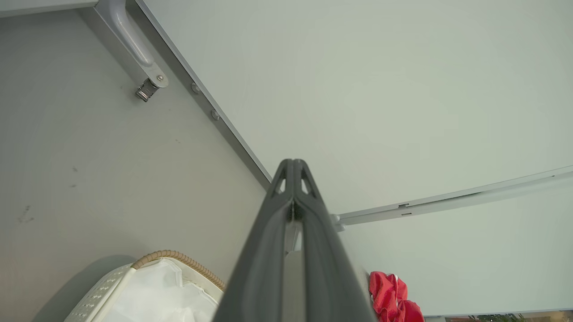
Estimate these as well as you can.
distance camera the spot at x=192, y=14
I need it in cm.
That's 50.6 centimetres.
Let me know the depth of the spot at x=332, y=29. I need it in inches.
Around 18.9 inches.
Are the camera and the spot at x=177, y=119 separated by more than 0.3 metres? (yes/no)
yes
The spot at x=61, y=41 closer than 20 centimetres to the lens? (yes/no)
no
